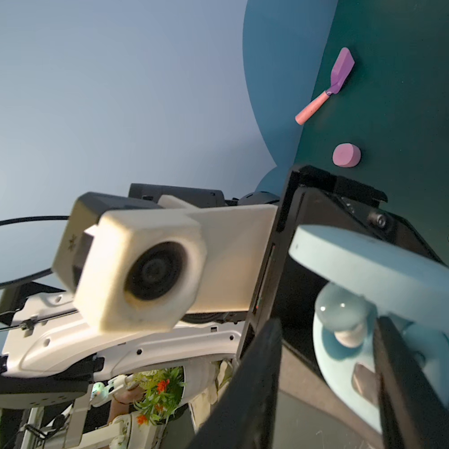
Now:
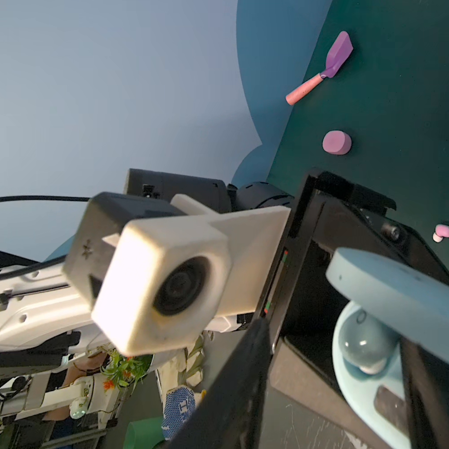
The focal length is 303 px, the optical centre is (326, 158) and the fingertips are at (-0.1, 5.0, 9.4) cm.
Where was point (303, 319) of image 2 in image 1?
[292, 313]
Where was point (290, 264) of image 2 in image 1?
[276, 257]
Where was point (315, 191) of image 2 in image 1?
[300, 185]
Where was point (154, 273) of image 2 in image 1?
[122, 254]
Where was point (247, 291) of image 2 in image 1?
[237, 286]
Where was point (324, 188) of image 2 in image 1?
[310, 183]
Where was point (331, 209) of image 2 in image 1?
[309, 198]
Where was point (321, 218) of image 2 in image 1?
[301, 208]
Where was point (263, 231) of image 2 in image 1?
[249, 227]
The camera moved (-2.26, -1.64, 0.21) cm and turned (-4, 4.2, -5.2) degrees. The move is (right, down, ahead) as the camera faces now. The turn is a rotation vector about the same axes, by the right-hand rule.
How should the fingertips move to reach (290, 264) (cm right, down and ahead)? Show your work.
In image 1: (276, 257)
Lens distortion: small
Without the rotation = (276, 257) rotated by (4, -4.2, 5.2) degrees = (246, 230)
Shift in x = 246 − 290 = -44 px
Pixels from centre = 246 − 326 = -80 px
Depth = (focal length × move right − pixels from centre × move ahead) / shift = (303 × (-2.26) − (-80) × 0.21) / (-44) = (-684.78 − (-16.8)) / (-44) = -667.98 / (-44) = 15.2 cm
Right of the camera ≈ -1.8 cm
Down from the camera ≈ 5.0 cm
Offset = (right, down, depth) − fingertips = (-1.8, 5.0, 15.2) − (-0.1, 5.0, 9.4) = (-1.7, 0.0, 5.8) cm
Would closing now pinch that exact spot? no
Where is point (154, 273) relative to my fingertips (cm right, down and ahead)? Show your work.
In image 1: (122, 254)
Lens distortion: small
Without the rotation = (122, 254) rotated by (4, -4.2, 5.2) degrees = (85, 215)
Shift in x = 85 − 154 = -69 px
Pixels from centre = 85 − 326 = -241 px
Depth = (focal length × move right − pixels from centre × move ahead) / shift = (303 × (-2.26) − (-241) × 0.21) / (-69) = (-684.78 − (-50.61)) / (-69) = -634.17 / (-69) = 9.2 cm
Right of the camera ≈ -5.2 cm
Down from the camera ≈ 3.3 cm
Offset = (right, down, depth) − fingertips = (-5.2, 3.3, 9.2) − (-0.1, 5.0, 9.4) = (-5.1, -1.7, -0.2) cm
Would closing now pinch that exact spot? no
